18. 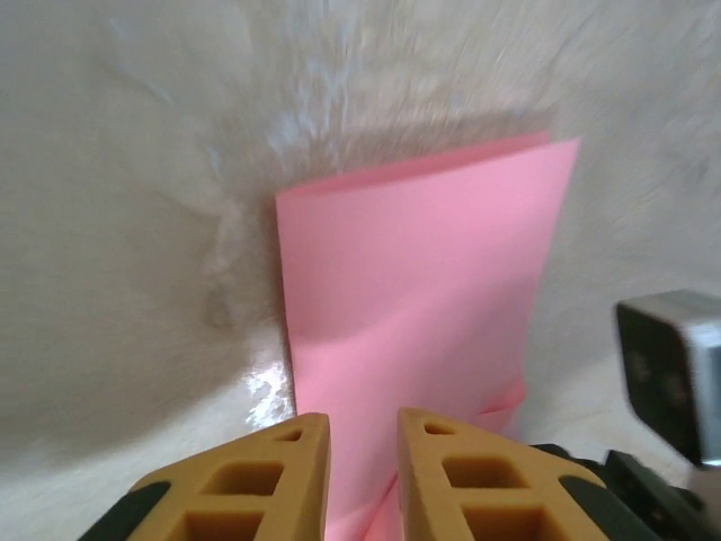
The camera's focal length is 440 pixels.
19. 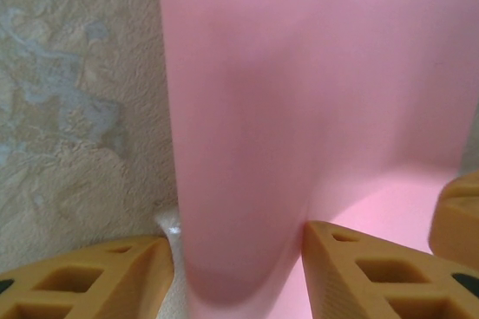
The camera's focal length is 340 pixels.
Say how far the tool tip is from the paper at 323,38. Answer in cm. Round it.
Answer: It measures 6 cm.
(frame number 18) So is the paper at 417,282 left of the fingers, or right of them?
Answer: Right!
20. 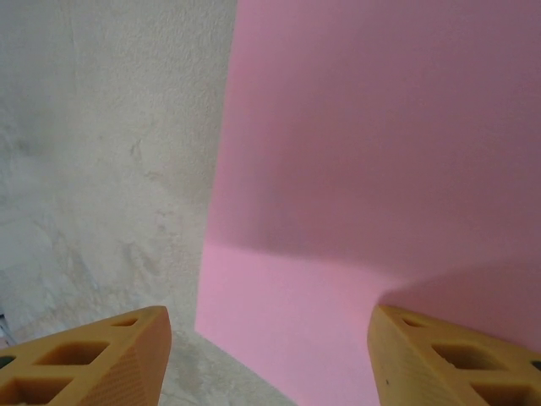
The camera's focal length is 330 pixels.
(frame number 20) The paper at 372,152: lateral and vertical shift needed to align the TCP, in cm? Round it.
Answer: Correction is 2 cm to the right and 5 cm up.
